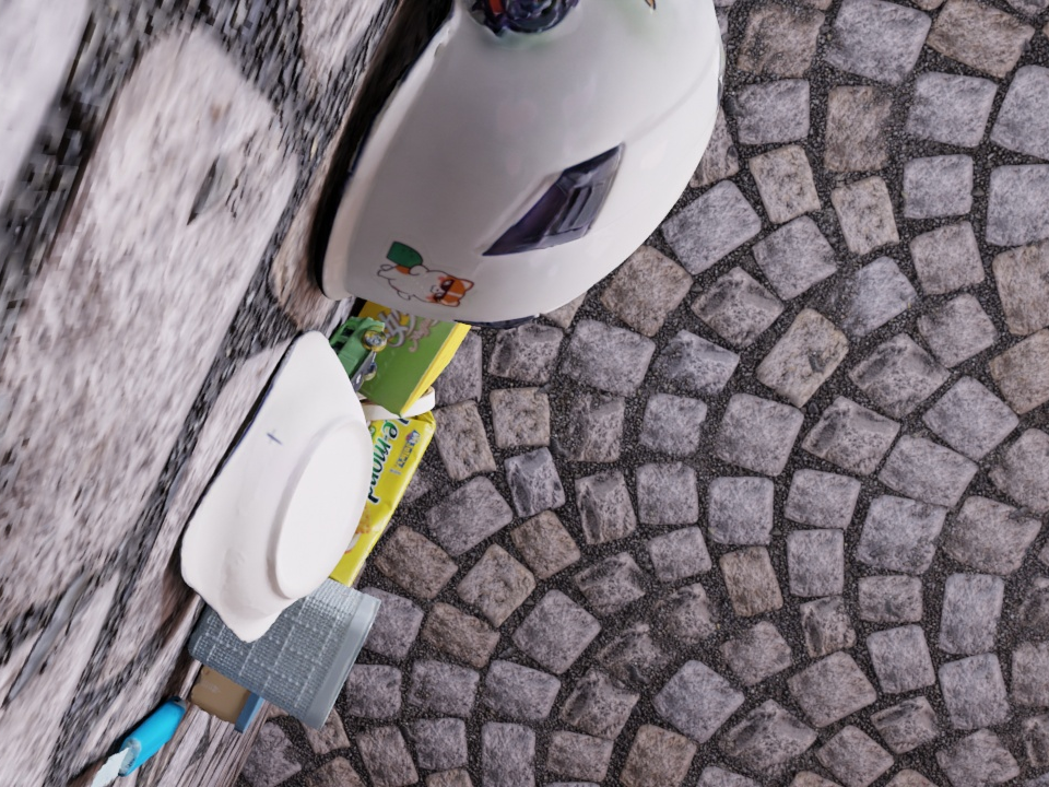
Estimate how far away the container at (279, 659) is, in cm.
73.2
